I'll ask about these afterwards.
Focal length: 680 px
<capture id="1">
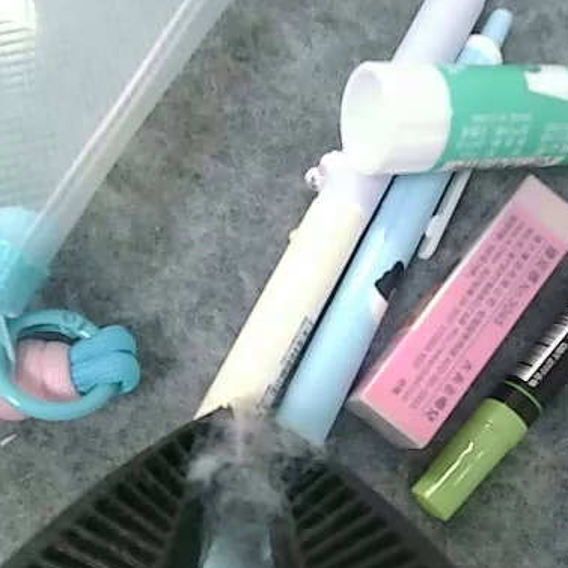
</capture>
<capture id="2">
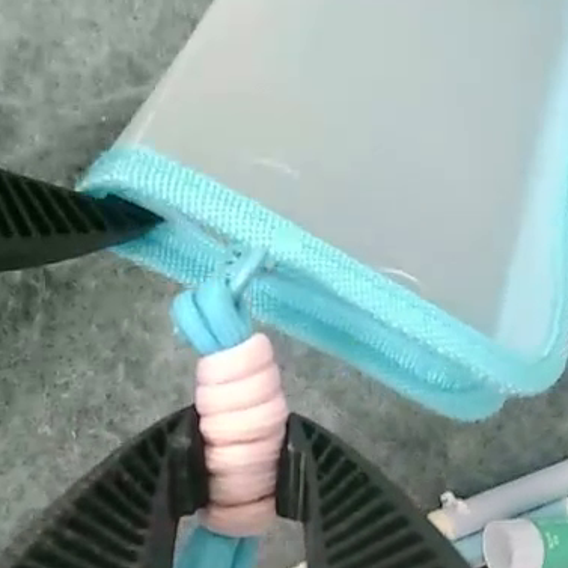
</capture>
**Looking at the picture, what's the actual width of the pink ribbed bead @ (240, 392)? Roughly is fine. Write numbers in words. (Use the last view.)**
sixteen millimetres

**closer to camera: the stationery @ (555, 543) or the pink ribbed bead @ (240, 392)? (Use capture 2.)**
the pink ribbed bead

